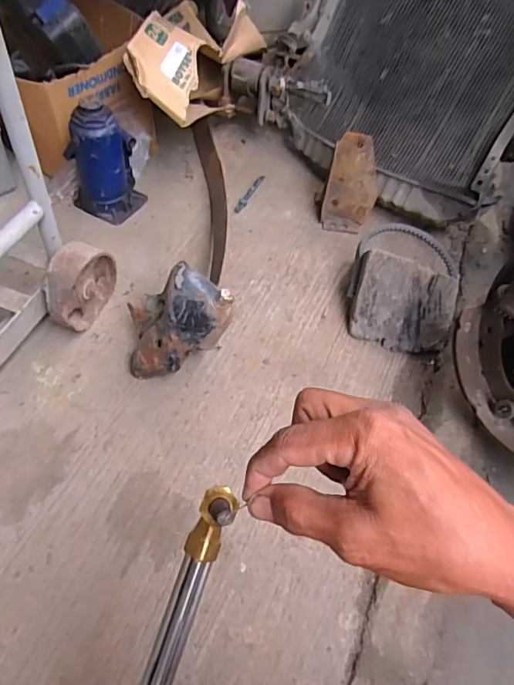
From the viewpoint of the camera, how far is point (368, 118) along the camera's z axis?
3.747 feet

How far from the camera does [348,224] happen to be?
112.5 centimetres

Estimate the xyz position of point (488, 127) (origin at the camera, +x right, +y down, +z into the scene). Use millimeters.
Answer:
(488, -454, 1060)

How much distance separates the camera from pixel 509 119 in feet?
3.416

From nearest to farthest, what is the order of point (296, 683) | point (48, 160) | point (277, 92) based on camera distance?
point (296, 683) → point (48, 160) → point (277, 92)

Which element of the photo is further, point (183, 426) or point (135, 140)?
point (135, 140)

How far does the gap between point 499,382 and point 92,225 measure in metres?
0.822

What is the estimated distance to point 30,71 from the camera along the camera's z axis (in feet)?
3.902

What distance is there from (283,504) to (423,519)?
7.0cm

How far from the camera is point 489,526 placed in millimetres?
225

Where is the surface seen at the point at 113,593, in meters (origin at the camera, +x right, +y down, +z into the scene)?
(-0.181, 0.315, 0.630)

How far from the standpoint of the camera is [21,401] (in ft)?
2.575

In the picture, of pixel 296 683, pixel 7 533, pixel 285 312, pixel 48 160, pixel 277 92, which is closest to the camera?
pixel 296 683

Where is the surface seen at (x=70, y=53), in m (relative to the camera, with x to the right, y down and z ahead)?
(-0.370, -0.574, 0.997)

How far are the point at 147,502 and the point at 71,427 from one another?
174 mm

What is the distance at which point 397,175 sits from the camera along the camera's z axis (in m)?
1.098

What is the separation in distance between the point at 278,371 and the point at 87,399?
1.040 ft

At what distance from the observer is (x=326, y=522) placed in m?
0.242

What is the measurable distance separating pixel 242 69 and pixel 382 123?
0.349m

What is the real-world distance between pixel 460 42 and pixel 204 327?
88.2cm

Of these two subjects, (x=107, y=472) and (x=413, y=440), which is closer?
(x=413, y=440)

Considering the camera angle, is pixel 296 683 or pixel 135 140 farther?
pixel 135 140

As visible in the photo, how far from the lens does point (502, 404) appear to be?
0.749m
